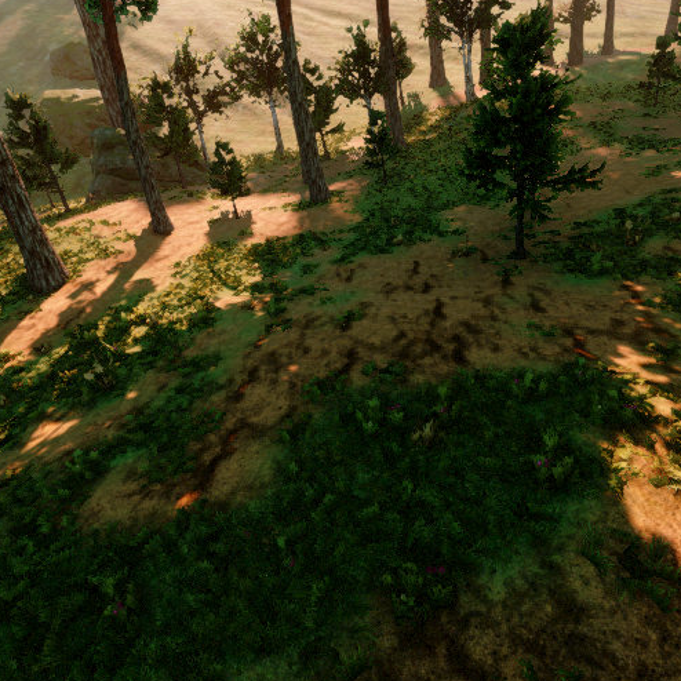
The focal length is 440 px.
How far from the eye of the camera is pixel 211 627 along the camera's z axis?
4622mm

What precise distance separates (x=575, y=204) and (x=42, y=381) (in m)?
18.7

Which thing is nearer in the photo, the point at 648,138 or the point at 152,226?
the point at 152,226

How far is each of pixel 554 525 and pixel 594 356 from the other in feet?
13.4

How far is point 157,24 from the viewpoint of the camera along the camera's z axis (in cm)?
5107

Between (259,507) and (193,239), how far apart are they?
1527 cm

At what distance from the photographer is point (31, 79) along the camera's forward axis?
44668mm

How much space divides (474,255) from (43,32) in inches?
2537

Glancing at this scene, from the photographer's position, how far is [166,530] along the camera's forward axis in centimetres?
597

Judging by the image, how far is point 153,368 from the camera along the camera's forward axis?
10.4 m

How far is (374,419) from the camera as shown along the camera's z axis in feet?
22.2

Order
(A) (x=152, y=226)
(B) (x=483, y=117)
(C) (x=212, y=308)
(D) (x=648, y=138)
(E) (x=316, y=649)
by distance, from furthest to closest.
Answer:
(D) (x=648, y=138)
(A) (x=152, y=226)
(C) (x=212, y=308)
(B) (x=483, y=117)
(E) (x=316, y=649)

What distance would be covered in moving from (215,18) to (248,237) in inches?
1895

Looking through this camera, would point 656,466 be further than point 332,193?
No

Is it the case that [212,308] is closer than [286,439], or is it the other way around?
[286,439]

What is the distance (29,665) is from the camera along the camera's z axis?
465cm

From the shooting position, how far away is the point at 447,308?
10.3 metres

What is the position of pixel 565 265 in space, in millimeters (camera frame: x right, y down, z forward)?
(6070, -2059, 12290)

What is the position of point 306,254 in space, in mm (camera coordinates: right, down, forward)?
(-1369, -3410, 17188)

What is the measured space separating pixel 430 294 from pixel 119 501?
837 cm

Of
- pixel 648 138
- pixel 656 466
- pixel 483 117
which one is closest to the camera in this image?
pixel 656 466

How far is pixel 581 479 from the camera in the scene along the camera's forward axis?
541 centimetres

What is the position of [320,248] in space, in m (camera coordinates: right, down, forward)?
(-0.84, -3.67, 17.41)
